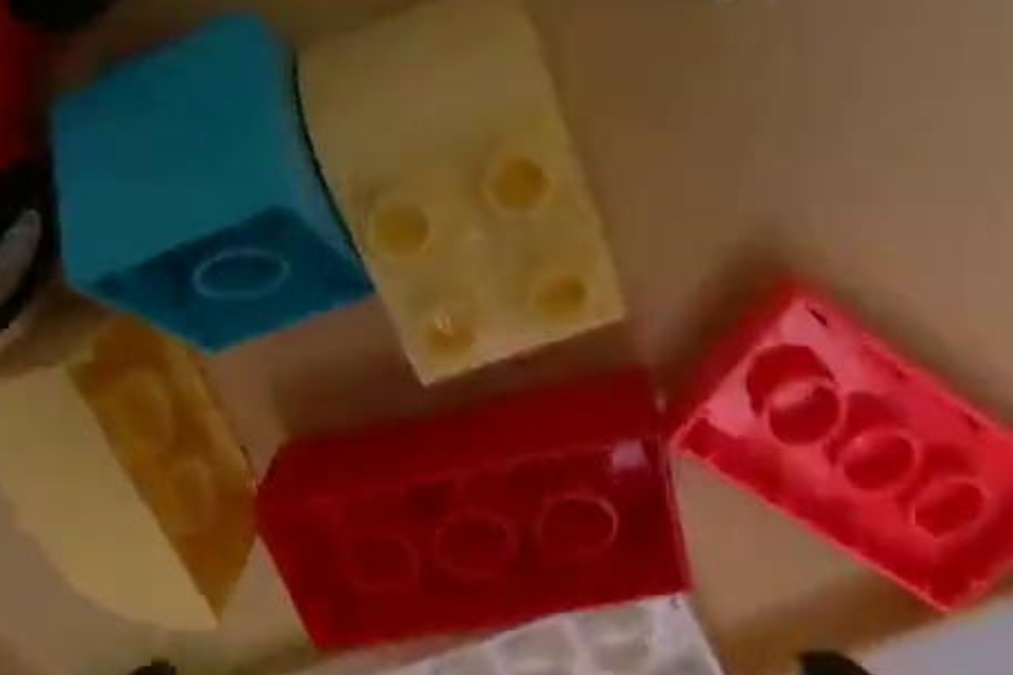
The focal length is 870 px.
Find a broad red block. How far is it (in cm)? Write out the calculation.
Pixel: (523, 505)
Edge pixels: (273, 555), (668, 477)
Span in pixels = √((668 − 273)² + (555 − 477)²) = 403 px
Actual span ≈ 6.3 cm
Distance = focal length × actual span ÷ span in pixels = 870 × 6.3 ÷ 403 = 13.6 cm
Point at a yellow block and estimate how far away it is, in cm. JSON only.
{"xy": [94, 420], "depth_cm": 11.9}
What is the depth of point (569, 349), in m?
0.144
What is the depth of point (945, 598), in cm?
15.2
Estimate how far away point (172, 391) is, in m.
0.138
